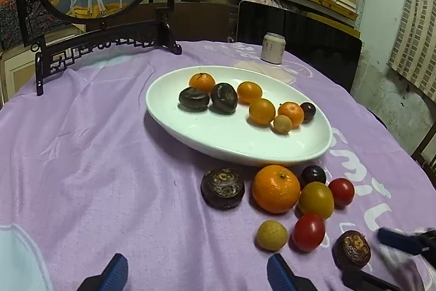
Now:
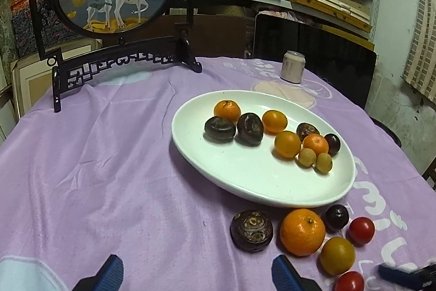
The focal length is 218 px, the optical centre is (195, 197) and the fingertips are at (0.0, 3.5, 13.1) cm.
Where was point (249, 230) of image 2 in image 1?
[218, 184]
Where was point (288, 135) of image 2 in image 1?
[262, 102]
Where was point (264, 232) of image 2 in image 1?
[234, 187]
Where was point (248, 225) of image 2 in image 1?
[217, 180]
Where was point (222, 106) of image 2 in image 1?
[197, 78]
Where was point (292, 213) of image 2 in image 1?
[264, 168]
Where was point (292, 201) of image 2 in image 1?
[263, 156]
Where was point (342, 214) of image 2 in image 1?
[318, 173]
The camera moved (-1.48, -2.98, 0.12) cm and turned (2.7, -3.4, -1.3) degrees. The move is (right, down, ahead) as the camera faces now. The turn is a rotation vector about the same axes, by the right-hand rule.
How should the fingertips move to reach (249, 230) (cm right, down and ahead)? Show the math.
Match in image 1: (218, 184)
Lens distortion: small
With the camera's turn undone = (218, 184) rotated by (-2.7, 3.4, 1.3) degrees = (231, 195)
Shift in y = 195 - 230 = -35 px
Pixels from centre = 195 - 197 = -2 px
Depth = (focal length × move down - pixels from centre × move ahead) / shift = (218 × (-2.98) - (-2) × 0.12) / (-35) = (-649.64 - (-0.24)) / (-35) = -649.4 / (-35) = 18.6 cm
Right of the camera = (x - centre x) × depth / focal length = (249 - 195) × 18.6 / 218 = 4.6 cm
Down from the camera = (y - centre y) × depth / focal length = (230 - 197) × 18.6 / 218 = 2.8 cm
Offset = (right, down, depth) - fingertips = (4.6, 2.8, 18.6) - (0.0, 3.5, 13.1) = (4.6, -0.7, 5.5) cm
If I closed now, would that point be between the fingertips? no
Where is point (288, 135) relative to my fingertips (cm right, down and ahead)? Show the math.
Match in image 1: (262, 102)
Lens distortion: too large to triangulate
Depth ≈ 25.2 cm
Right of the camera ≈ 11.8 cm
Down from the camera ≈ -7.9 cm
Offset = (right, down, depth) - fingertips = (11.8, -7.9, 25.2) - (0.0, 3.5, 13.1) = (11.8, -11.4, 12.1) cm
If I closed now, would that point be between the fingertips? no
